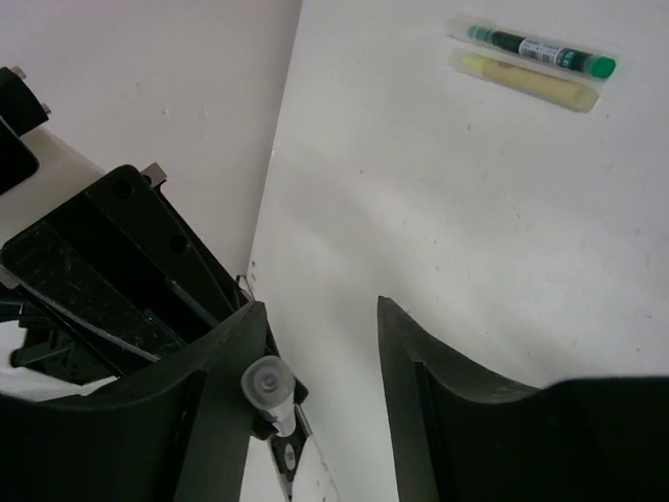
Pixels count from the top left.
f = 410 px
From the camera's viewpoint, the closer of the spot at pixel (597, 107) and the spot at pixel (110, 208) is the spot at pixel (110, 208).
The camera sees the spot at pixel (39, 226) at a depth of 16 cm.
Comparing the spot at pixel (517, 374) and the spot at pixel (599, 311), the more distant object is the spot at pixel (517, 374).
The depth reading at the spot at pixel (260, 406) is 12 cm.
